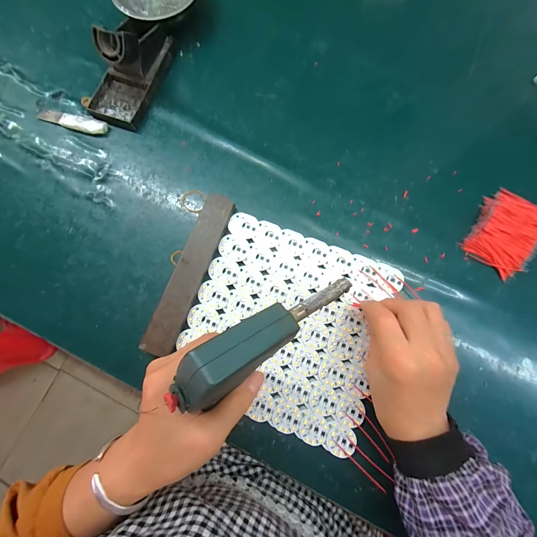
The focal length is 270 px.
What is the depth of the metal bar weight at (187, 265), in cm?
32.1
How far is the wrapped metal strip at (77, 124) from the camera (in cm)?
37.6
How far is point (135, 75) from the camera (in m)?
0.33
